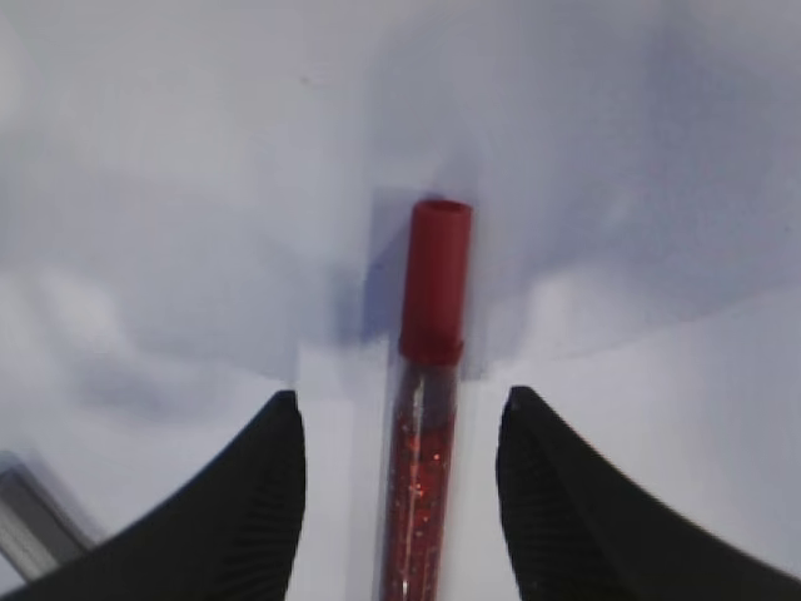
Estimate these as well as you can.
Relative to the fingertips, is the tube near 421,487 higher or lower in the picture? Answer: Lower.
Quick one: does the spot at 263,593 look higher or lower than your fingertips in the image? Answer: Lower.
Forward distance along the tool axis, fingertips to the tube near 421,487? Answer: About 8mm.
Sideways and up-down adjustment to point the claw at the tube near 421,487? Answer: Right: 6mm, then down: 28mm.
